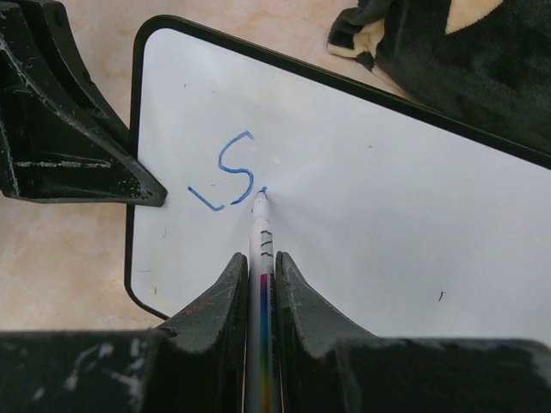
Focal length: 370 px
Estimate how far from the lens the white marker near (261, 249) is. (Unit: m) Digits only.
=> 0.141
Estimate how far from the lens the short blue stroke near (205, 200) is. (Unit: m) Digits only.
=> 0.219
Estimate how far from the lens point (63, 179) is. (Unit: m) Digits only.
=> 0.215
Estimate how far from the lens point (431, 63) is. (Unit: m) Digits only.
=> 0.325
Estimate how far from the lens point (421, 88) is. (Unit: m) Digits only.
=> 0.351
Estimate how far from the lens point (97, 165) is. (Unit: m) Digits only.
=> 0.210
